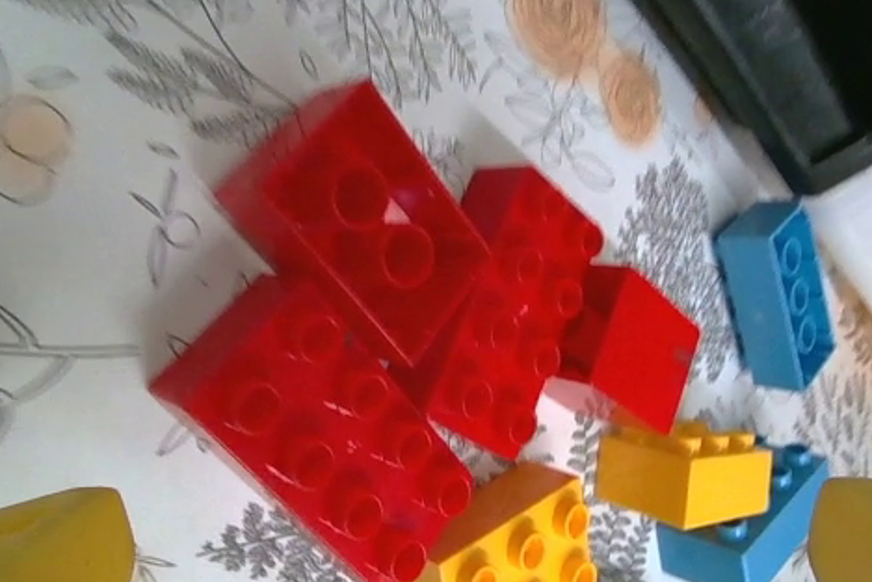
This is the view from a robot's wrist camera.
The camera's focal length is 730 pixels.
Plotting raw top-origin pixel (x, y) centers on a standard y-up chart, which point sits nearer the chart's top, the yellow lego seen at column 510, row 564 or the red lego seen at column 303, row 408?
the yellow lego
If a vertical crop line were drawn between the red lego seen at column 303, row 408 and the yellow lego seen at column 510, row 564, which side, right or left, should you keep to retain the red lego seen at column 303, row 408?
left
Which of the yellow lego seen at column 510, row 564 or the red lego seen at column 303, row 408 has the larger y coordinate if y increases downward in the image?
the yellow lego
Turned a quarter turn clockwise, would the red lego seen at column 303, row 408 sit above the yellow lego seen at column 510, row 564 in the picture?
yes
